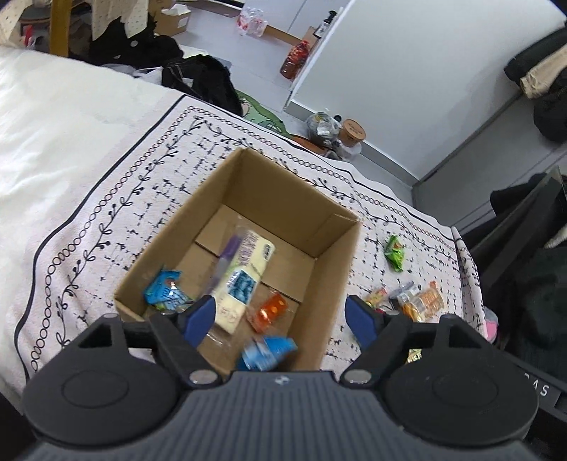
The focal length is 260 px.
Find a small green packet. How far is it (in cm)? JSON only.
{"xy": [395, 252], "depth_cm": 38.7}
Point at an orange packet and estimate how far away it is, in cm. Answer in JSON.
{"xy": [269, 310], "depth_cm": 25.5}
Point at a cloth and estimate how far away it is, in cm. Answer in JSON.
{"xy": [106, 227], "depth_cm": 24.6}
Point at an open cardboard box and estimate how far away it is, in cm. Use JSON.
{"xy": [333, 248], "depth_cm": 29.5}
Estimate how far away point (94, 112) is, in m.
0.308
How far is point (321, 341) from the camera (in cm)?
19.4
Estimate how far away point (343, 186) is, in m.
0.425
